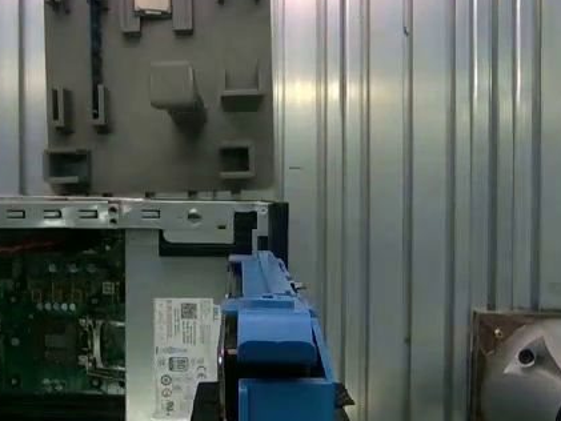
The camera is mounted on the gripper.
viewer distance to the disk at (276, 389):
12.0 cm
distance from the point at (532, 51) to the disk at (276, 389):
49.2 cm
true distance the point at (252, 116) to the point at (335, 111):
7.7 cm
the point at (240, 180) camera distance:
48.3 cm
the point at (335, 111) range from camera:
49.5 cm
